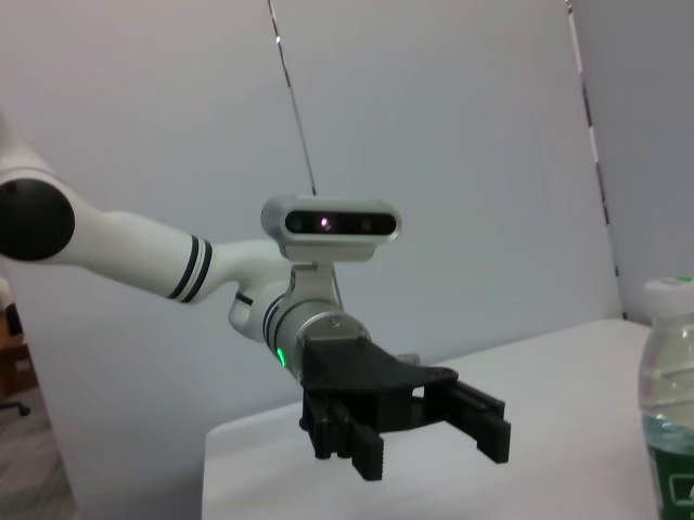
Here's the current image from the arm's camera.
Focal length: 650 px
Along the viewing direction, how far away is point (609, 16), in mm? Roughly 832 millimetres
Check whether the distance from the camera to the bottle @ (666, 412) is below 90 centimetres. Yep
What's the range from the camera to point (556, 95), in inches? Roughly 36.3 inches
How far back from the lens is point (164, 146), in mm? Roughly 842 millimetres
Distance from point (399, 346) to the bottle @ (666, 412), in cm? Roughly 55.8 centimetres
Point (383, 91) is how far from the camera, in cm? Roughly 88.5 centimetres
